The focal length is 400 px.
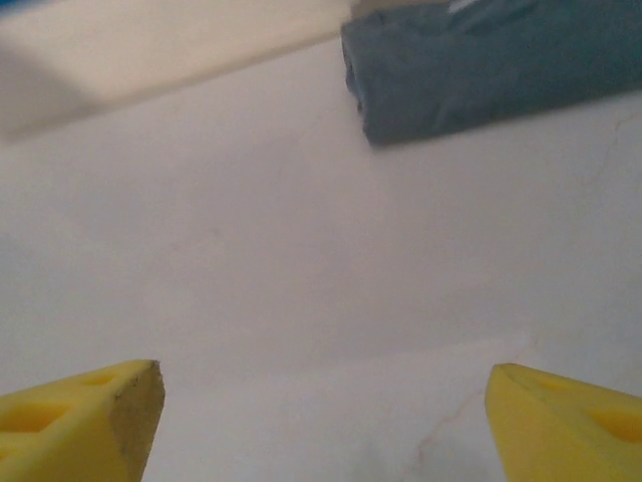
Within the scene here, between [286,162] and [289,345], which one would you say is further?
[286,162]

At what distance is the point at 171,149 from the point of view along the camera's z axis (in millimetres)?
414

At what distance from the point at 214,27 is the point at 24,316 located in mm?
344

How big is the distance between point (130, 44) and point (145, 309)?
11.60 inches

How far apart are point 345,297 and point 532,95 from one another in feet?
0.720

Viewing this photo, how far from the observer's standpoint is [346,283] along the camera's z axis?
29.3 cm

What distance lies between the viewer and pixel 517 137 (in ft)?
1.039

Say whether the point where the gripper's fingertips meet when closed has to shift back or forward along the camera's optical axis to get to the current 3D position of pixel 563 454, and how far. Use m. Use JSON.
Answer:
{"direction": "back", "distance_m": 0.027}

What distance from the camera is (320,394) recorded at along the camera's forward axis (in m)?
0.260

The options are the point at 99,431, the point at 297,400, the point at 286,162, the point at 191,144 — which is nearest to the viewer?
the point at 99,431

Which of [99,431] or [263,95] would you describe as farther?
[263,95]

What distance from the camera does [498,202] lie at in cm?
29.4

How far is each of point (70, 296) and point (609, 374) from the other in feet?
1.355

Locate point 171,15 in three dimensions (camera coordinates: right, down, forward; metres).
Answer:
(-0.154, -0.234, 0.406)

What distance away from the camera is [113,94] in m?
0.474

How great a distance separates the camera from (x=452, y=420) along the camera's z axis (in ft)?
0.769

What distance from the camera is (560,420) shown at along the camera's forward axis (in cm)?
6.7

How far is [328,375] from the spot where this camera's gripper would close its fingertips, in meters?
0.179

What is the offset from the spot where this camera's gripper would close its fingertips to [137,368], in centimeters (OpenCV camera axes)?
(-4.1, -0.6, -0.8)

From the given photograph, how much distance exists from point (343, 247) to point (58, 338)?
0.256 m

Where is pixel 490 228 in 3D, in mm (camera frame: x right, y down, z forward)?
(124, -9, 285)

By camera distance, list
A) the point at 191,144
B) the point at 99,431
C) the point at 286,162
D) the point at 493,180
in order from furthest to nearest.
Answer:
the point at 191,144 → the point at 286,162 → the point at 493,180 → the point at 99,431

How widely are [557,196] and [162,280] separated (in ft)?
1.046

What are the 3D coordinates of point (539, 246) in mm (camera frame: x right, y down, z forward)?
(152, 4, 271)

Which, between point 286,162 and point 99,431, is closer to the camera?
point 99,431

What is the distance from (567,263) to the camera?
261 mm

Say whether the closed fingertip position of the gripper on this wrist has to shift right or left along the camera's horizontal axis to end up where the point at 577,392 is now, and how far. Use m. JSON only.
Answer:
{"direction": "right", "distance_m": 0.048}
